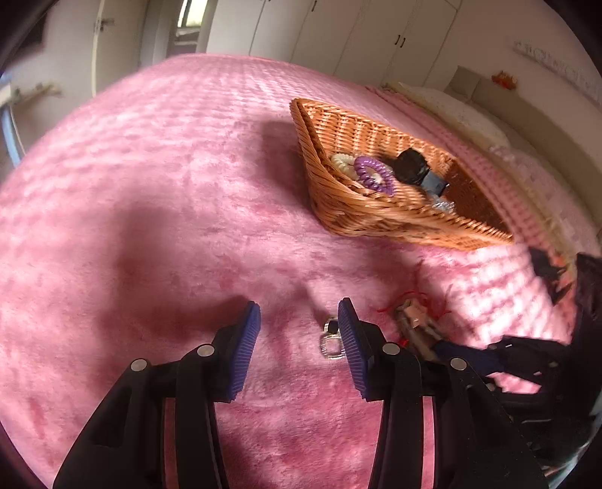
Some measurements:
distance camera to the point at (436, 179) - 23.6 cm
distance camera to the point at (162, 386) - 6.0 cm
distance camera to the point at (366, 235) - 19.9 cm
distance camera to the point at (147, 85) - 33.6 cm
distance camera to the point at (390, 117) - 63.2 cm
distance camera to the point at (404, 339) - 14.2 cm
